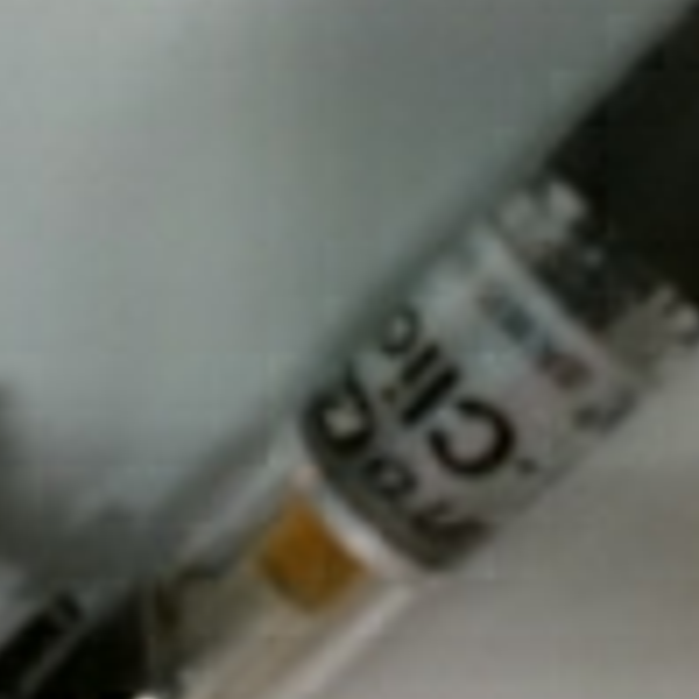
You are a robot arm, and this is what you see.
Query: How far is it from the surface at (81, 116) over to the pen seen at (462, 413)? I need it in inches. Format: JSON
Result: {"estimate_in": 1.0}
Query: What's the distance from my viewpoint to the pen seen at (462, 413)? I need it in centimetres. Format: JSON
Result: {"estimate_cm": 5.0}
